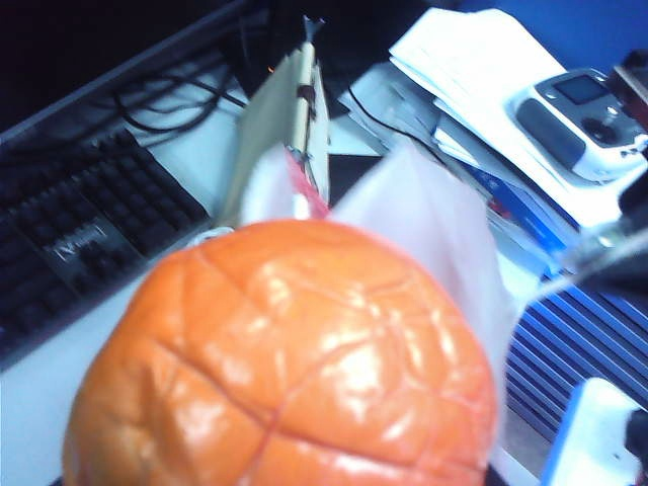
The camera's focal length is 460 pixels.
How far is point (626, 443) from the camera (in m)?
0.51
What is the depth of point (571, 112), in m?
0.54
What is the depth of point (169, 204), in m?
0.47
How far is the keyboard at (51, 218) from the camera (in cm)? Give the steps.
Real size ≈ 14.3 cm
Opposite edges: (21, 176), (107, 296)
Size in pixels = √((107 - 21)² + (296 - 176)²) = 148 px
Distance from the camera = focal length × real size / size in pixels = 460 × 14.3 / 148 = 44.4 cm
